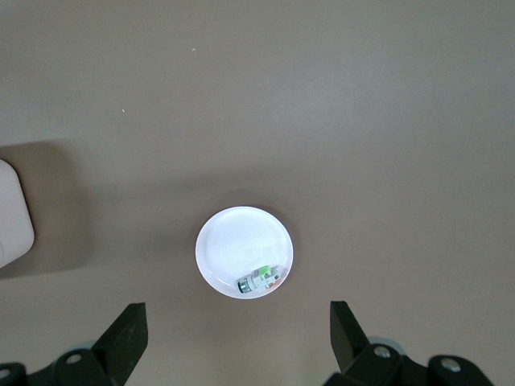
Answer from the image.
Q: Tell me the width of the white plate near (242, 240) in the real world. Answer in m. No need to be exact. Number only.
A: 0.18
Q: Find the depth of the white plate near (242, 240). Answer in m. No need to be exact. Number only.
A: 0.59
